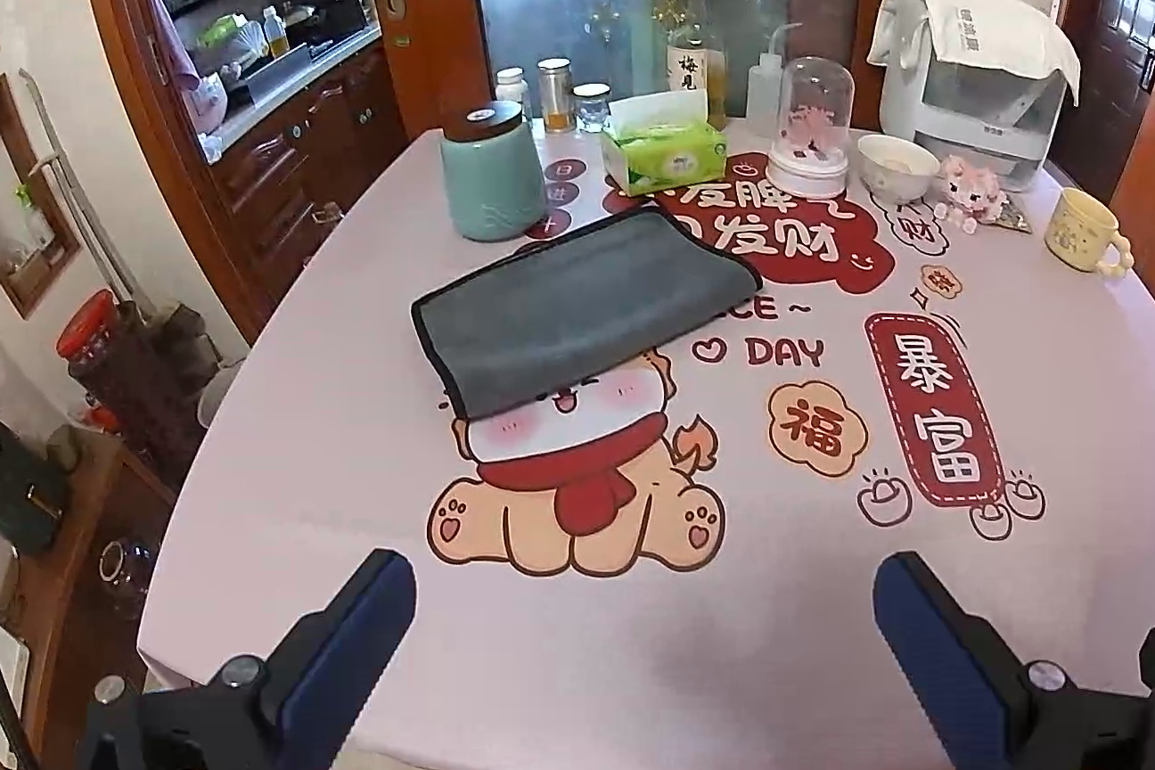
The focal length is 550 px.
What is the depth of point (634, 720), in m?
0.287
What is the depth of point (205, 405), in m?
1.221
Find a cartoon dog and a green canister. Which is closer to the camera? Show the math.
Cartoon dog: pixel (585, 482), depth ~ 39.2 cm
Green canister: pixel (495, 192), depth ~ 53.8 cm
Compare the depths: 39.2 < 53.8
Closer to the camera: cartoon dog
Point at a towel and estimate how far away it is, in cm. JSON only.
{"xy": [980, 28], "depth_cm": 48.4}
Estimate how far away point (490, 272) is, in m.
0.535
